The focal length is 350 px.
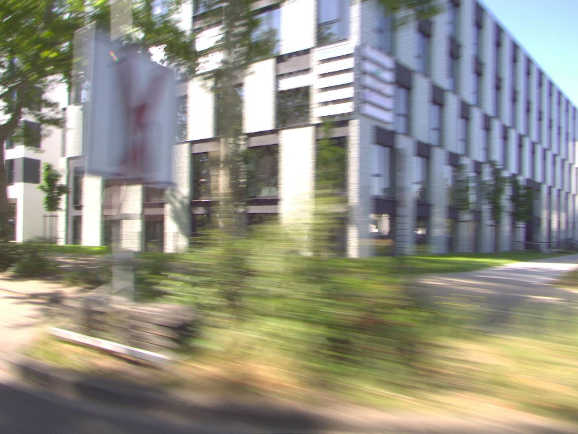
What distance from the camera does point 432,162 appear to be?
22.2m

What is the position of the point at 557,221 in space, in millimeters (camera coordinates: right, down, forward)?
(31141, 541, 41943)

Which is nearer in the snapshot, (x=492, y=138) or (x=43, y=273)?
(x=43, y=273)

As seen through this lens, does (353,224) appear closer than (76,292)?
No

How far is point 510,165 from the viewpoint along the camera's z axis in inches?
1239

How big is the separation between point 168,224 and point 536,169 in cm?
3639

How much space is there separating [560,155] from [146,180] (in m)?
53.1

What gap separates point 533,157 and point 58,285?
42542 mm

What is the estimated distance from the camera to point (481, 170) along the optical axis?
2724cm

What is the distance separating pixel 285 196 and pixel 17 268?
38.6 ft

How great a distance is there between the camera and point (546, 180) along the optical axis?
39583 millimetres

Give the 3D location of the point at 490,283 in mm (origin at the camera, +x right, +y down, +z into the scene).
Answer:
(5021, 1603, 8926)

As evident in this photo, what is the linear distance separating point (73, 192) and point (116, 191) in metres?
26.9

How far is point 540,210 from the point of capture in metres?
38.4

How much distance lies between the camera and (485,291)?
789 centimetres

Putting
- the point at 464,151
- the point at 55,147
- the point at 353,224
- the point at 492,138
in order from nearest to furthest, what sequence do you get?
the point at 353,224, the point at 464,151, the point at 492,138, the point at 55,147

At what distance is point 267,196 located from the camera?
19.3 meters

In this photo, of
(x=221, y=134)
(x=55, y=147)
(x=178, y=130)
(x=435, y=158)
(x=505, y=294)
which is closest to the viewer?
(x=178, y=130)

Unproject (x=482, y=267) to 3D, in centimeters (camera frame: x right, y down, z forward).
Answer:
(695, 174, 1292)

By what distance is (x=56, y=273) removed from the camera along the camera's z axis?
956cm

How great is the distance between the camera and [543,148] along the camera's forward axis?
1521 inches

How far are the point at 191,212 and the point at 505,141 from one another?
27655mm

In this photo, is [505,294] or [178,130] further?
[505,294]
